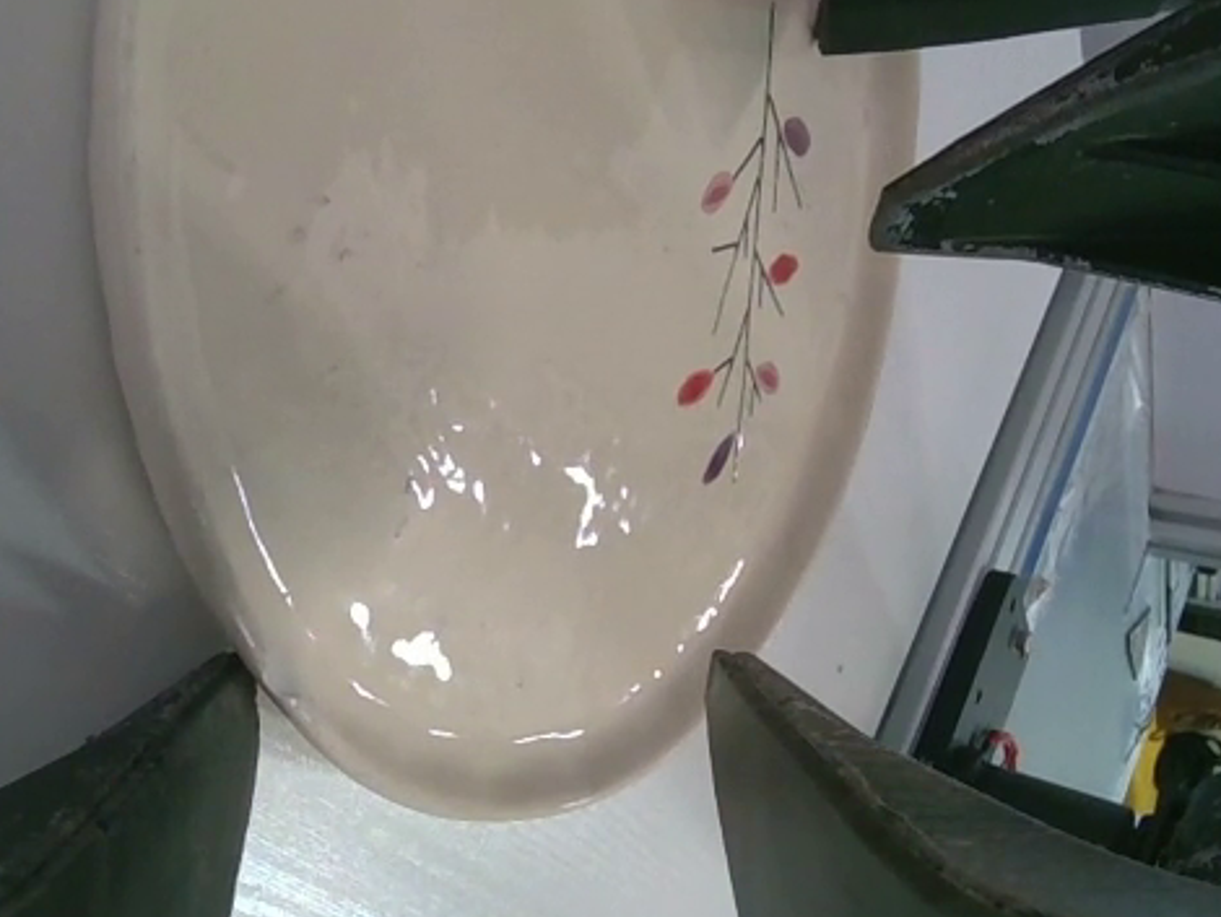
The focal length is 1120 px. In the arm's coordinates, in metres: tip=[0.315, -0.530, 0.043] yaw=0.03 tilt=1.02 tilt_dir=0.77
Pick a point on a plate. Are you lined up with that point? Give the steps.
Plate: at (502, 354)
Going straight down, the gripper lands at: (372, 639)
Offset right in the image ≈ 0.028 m
Offset up in the image ≈ 0.038 m
Image right, in the arm's axes = (cos(yaw), sin(yaw)) = (cos(0.03), sin(0.03)) = (1.000, 0.030)
Image up, in the arm's axes = (-sin(yaw), cos(yaw)) = (-0.030, 1.000)
Move = offset right × image right + offset up × image up = 0.028 × (1.000, 0.030) + 0.038 × (-0.030, 1.000) = (0.027, 0.039) m
New position = tip + move = (0.315, -0.530) + (0.027, 0.039) = (0.342, -0.491) m
Distance to move = √(0.027² + 0.039²) = 0.047 m
Lined up (within 0.02 m)? 0.047 ≥ 0.02, so no
